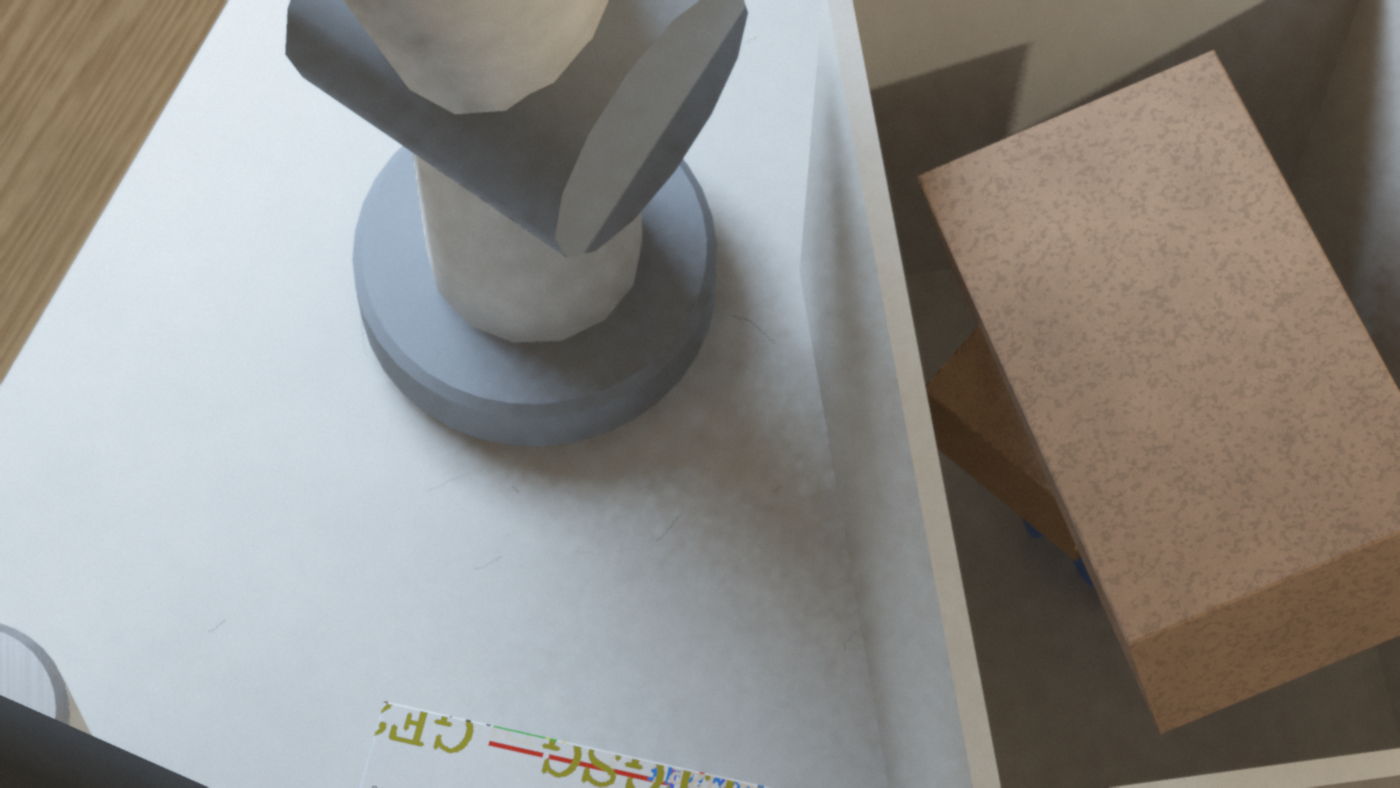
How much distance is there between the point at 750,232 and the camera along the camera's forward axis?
1307mm

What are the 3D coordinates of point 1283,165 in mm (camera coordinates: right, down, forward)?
(225, -88, 1257)

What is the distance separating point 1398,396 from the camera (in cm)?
100.1

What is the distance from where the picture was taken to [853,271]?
112.0cm

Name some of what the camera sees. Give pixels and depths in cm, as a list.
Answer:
- box (1186, 385): 102.4 cm

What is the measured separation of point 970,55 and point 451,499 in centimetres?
27.4

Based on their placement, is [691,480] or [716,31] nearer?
[716,31]

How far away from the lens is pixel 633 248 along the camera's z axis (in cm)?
123.4

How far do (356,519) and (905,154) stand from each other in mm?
254

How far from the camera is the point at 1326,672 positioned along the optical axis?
1.229 metres

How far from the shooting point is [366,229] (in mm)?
1267

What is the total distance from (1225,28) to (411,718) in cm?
38.7

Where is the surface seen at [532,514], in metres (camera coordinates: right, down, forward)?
(-0.065, 0.046, 1.256)

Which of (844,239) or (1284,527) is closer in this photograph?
(1284,527)

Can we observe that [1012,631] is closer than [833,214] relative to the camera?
No

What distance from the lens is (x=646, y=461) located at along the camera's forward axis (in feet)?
4.152

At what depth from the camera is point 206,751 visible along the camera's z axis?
1.215 m

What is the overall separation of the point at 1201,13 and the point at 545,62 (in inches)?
9.73
